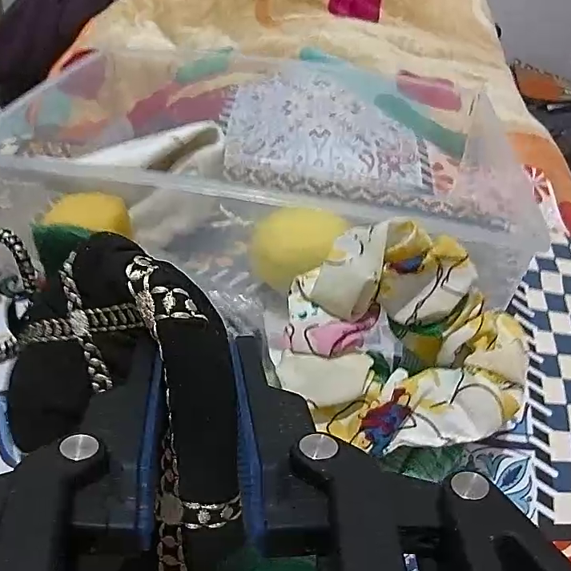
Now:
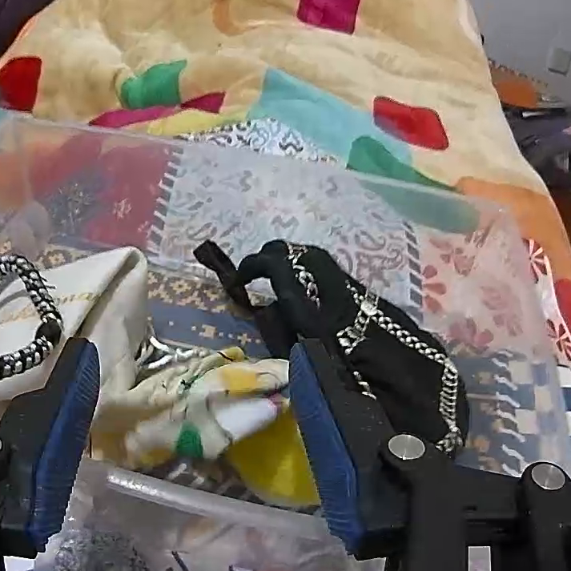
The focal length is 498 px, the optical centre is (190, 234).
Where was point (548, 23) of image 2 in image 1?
[568, 21]
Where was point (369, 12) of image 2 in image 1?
[390, 4]
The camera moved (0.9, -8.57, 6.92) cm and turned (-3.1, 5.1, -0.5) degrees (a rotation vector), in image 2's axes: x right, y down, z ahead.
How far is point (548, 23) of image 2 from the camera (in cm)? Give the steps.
In image 1: (568, 21)
Lens distortion: too large to triangulate
Estimated depth: about 120.5 cm
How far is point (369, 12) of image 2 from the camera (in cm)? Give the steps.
In image 1: (390, 4)
Lens distortion: too large to triangulate
Estimated depth: about 62.1 cm
